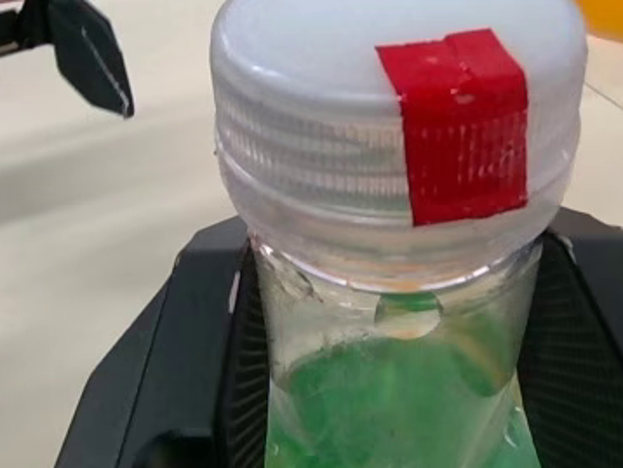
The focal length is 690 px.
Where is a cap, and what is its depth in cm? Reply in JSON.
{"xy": [397, 86], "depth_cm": 5.8}
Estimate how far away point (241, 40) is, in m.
0.066
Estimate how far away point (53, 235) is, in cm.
36.5
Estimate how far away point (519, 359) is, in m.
0.087
